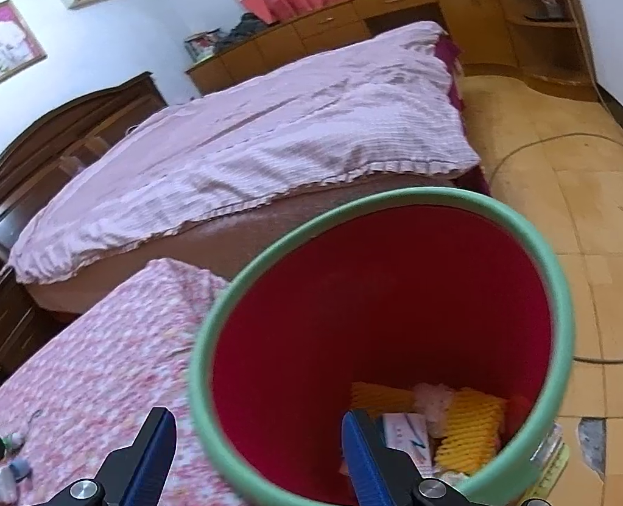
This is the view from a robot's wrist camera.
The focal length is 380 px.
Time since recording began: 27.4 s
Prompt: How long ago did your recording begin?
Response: 27.4 seconds ago

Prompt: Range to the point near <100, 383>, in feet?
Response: Depth: 1.0 feet.

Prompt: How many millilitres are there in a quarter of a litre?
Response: 250 millilitres

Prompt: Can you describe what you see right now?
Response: I see a bedroom with a bed under a pale pink cover, a floral cloth at the lower left, and, in front of my gripper, a red container with a green rim holding yellow netting and a few other items.

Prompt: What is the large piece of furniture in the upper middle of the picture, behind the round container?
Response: A bed

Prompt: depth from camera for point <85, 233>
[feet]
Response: The depth is 3.8 feet.

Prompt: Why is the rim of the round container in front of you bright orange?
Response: It isn't orange; the rim is green.

